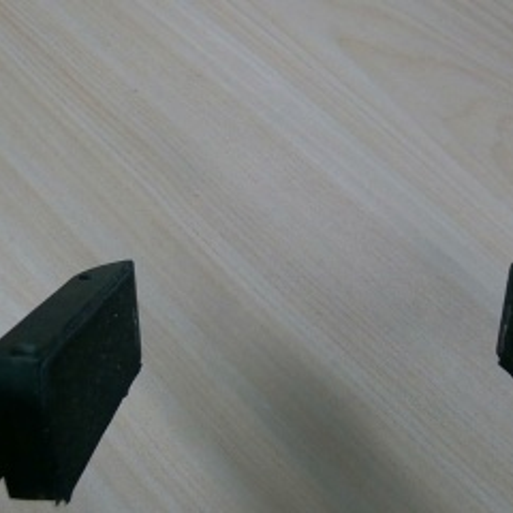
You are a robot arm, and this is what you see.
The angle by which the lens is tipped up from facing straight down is 19 degrees.
